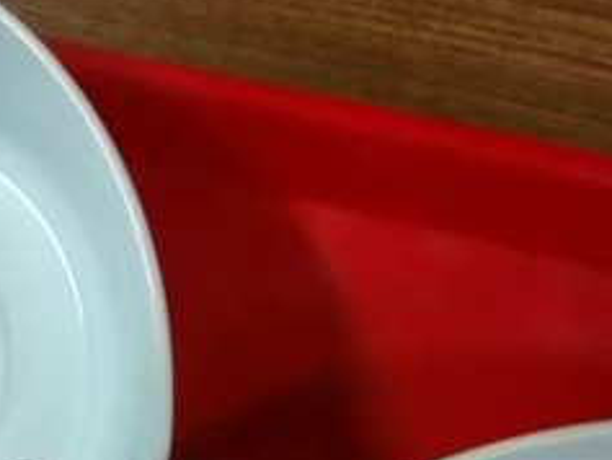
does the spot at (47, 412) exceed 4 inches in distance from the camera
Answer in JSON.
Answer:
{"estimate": true}
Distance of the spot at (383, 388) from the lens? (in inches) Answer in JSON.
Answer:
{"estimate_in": 5.7}
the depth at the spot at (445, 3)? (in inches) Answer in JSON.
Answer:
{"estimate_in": 6.1}
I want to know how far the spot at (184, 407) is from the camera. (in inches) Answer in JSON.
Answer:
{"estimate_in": 5.5}
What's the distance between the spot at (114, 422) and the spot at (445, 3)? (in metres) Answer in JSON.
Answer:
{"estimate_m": 0.091}
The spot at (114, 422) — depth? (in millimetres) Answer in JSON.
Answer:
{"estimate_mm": 126}
